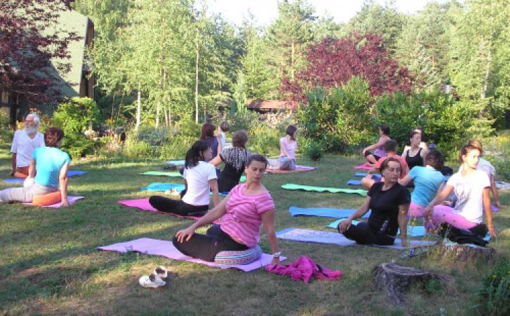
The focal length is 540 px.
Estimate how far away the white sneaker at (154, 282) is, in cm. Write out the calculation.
Opposite edges: (138, 281), (166, 283)
Physical size across the line of sight ≈ 23.3 cm
Size in the image = sqrt((166 - 138)^2 + (283 - 281)^2) = 28 px
Distance = focal length * physical size / size in the image = 540 * 23.3 / 28 = 449.4 cm
